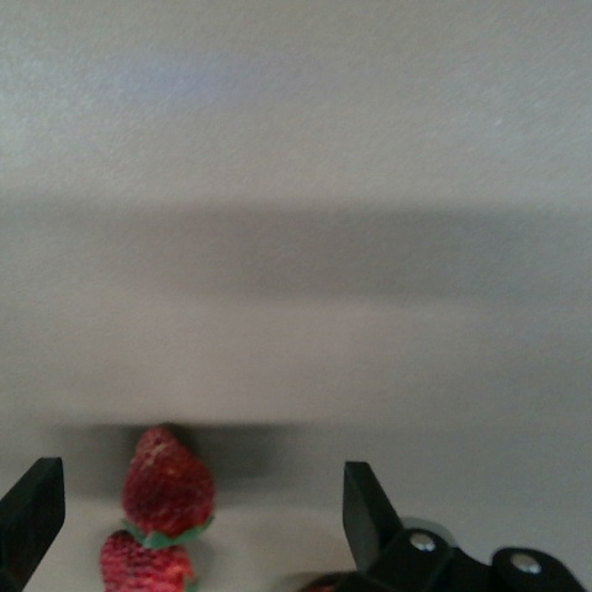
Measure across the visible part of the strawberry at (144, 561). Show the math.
Actual span: about 3.4 cm
Opposite edges: (100, 561), (189, 561)
Span in pixels = 189 - 100 = 89 px
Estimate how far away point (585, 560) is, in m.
0.187
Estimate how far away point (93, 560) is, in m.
0.186
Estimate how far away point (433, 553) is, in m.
0.100
